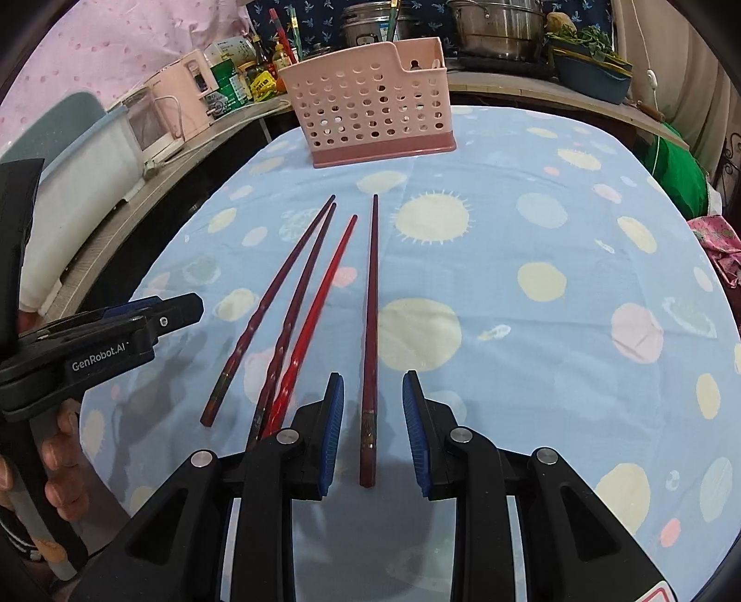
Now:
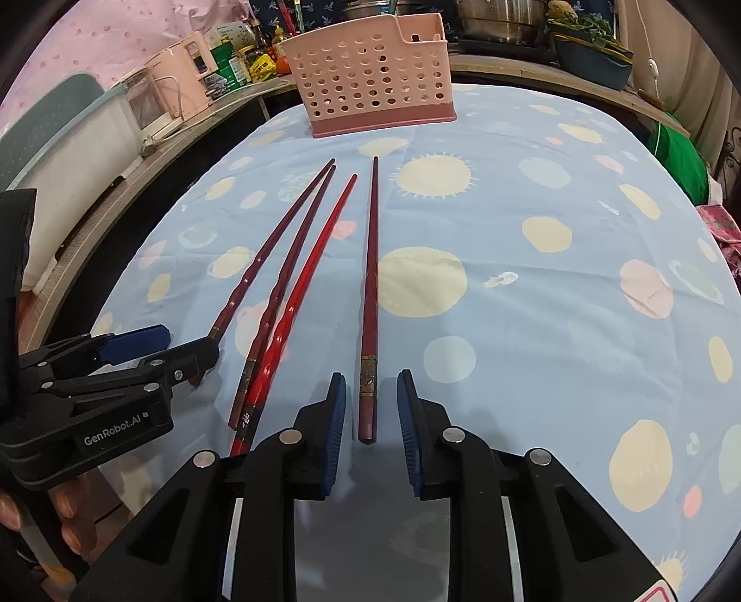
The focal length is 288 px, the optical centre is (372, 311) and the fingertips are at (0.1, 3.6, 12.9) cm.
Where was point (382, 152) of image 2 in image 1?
[382, 189]
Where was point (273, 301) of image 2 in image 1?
[279, 351]
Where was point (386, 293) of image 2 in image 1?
[384, 346]
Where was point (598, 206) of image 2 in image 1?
[593, 245]
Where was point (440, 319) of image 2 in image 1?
[435, 373]
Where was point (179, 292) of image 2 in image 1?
[186, 332]
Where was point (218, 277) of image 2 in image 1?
[224, 319]
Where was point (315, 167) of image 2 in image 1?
[316, 203]
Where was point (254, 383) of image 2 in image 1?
[263, 430]
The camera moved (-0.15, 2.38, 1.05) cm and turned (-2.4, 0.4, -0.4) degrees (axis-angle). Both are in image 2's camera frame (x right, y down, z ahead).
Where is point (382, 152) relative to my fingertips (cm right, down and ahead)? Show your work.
Same point in image 1: (382, 189)
Lens distortion: too large to triangulate
Depth ≈ 25.1 cm
Right of the camera ≈ 1.0 cm
Down from the camera ≈ -15.5 cm
From the fingertips = (right, down, depth) − fingertips = (1.0, -15.5, 25.1) − (0.1, 3.6, 12.9) = (0.9, -19.1, 12.2) cm
Between the fingers? no
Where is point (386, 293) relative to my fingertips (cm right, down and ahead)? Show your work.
Same point in image 1: (384, 346)
Lens distortion: small
Corrected for the turn = (384, 346) rotated by (2.4, -0.4, 0.4) degrees = (382, 334)
Shift in y = 334 − 293 = 41 px
Pixels from centre = 334 − 311 = 23 px
Depth = (focal length × move down − pixels from centre × move ahead) ÷ shift = (288 × 2.38 − 23 × 1.05) ÷ 41 = (685.44 − 24.15) ÷ 41 = 661.29 ÷ 41 = 16.1 cm
Right of the camera = (x − centre x) × depth ÷ focal length = (386 − 372) × 16.1 ÷ 288 = 0.8 cm
Down from the camera = (y − centre y) × depth ÷ focal length = (293 − 311) × 16.1 ÷ 288 = -1.0 cm
From the fingertips = (right, down, depth) − fingertips = (0.8, -1.0, 16.1) − (0.1, 3.6, 12.9) = (0.7, -4.6, 3.2) cm
Between the fingers? no
